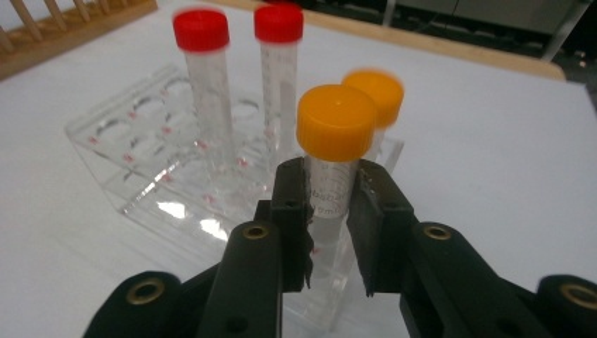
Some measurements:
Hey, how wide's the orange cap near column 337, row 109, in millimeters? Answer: about 16mm
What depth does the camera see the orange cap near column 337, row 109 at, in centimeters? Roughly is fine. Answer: about 6cm
